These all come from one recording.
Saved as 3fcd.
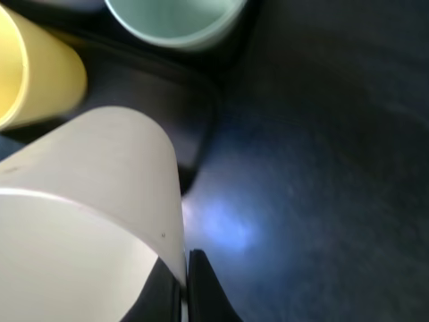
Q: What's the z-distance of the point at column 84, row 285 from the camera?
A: roughly 10 centimetres
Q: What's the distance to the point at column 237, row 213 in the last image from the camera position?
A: roughly 23 centimetres
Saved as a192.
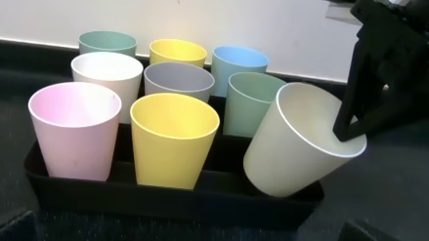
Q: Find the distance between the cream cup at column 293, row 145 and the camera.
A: roughly 25 centimetres
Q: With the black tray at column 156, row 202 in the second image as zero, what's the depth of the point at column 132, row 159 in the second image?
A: roughly 7 centimetres
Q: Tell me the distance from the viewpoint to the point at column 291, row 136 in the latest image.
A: roughly 24 centimetres
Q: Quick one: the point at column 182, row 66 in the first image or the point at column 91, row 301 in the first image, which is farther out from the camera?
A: the point at column 182, row 66 in the first image
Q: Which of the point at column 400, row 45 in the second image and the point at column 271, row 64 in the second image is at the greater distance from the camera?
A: the point at column 271, row 64 in the second image
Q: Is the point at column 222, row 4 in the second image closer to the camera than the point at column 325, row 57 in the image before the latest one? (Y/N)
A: N
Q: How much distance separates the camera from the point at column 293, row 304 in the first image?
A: roughly 24 centimetres
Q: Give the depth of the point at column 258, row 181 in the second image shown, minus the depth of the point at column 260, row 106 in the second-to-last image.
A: 7 centimetres
